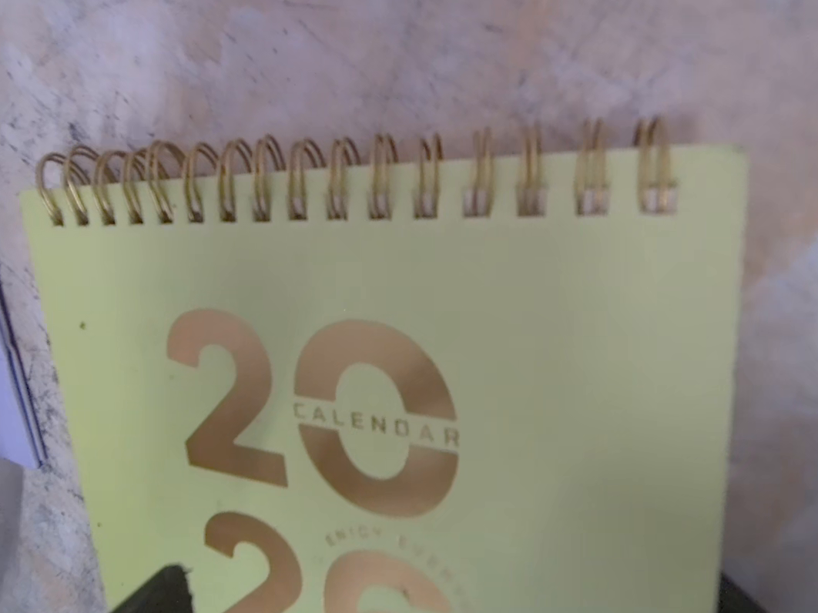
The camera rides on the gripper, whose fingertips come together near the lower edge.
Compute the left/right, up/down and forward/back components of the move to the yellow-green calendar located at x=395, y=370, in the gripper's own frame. left by 0.9 cm, up by 4.0 cm and forward by 1.3 cm
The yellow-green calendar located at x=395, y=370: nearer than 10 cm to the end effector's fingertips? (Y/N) Y
